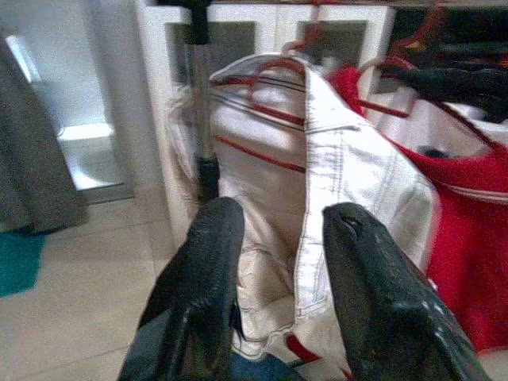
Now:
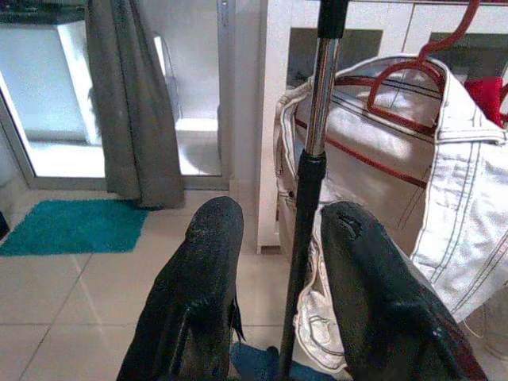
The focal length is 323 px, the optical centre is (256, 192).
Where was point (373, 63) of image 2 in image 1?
[245, 62]
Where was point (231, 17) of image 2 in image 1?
[99, 11]
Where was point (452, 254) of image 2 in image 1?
hidden
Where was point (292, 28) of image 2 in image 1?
[166, 24]
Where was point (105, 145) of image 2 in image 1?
out of view
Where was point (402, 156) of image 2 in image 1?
[286, 147]
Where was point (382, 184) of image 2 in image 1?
[276, 175]
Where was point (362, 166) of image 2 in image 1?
[253, 159]
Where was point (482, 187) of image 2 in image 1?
[348, 168]
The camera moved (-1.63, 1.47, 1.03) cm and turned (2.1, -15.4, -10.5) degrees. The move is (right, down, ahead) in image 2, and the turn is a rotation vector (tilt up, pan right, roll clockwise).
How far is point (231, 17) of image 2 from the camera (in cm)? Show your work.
Match in image 1: (99, 11)
Lens distortion: small
Without the rotation = (99, 11) rotated by (-2.1, 15.4, 10.5) degrees = (228, 23)
Parallax in y = 23 − 17 = 6 px, too small to triangulate
Depth by eye ≈ 110.6 cm
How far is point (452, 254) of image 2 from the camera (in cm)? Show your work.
Match in image 1: hidden, so can't triangulate
Depth by eye ≈ 28.0 cm
